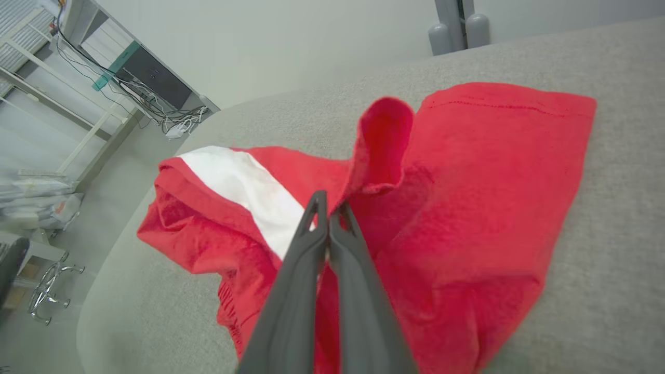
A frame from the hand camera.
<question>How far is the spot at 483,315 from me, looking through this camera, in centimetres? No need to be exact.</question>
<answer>The spot at 483,315 sits about 12 centimetres away.</answer>
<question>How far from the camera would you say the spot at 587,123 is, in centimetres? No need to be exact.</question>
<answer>Somewhere near 14 centimetres.</answer>
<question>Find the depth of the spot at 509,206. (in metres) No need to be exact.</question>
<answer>0.13 metres from the camera.</answer>
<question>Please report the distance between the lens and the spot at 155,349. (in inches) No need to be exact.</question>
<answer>10 inches from the camera.</answer>
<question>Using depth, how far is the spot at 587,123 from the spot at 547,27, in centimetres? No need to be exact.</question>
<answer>Around 46 centimetres, point to point.</answer>
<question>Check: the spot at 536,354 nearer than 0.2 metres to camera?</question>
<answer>Yep.</answer>
